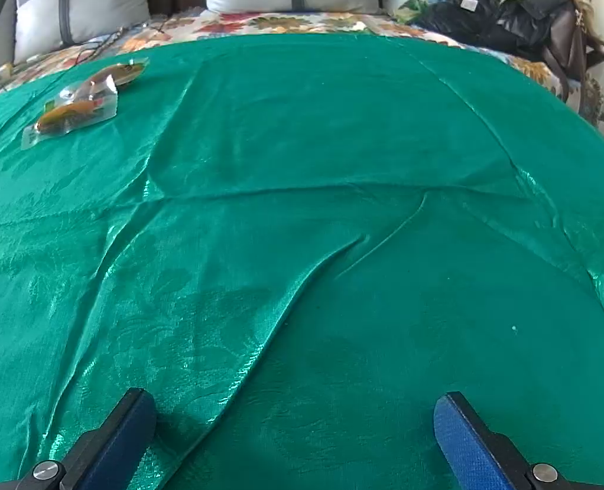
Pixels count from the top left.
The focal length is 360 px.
Question: What distance separates the snack packets at pixel x=84, y=102 from the bedspread at pixel x=296, y=199, in meters?
Answer: ~0.230 m

Question: Work out how much farther the bedspread at pixel x=296, y=199 lies from the camera than the spot at x=256, y=395 does. Report lengths in meters.
Answer: ~0.069 m

Question: What's the length of the vector from the spot at x=174, y=211 to the spot at x=474, y=199, in meters?
Answer: ~0.161 m

Question: which one is more distant the snack packets at pixel x=84, y=102 or the spot at x=294, y=69
Answer: the spot at x=294, y=69

Question: If you measured straight from the spot at x=313, y=67 to the spot at x=32, y=448 with a ruler, what would you get, in meters?
Answer: ~0.365 m

Question: i need the depth for the spot at x=313, y=67
Report lengths in meters.
Answer: ~0.333 m

